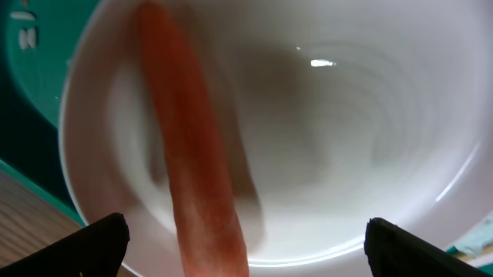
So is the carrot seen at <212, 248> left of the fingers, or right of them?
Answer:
Relative to the end effector, the carrot seen at <212, 248> falls on the left.
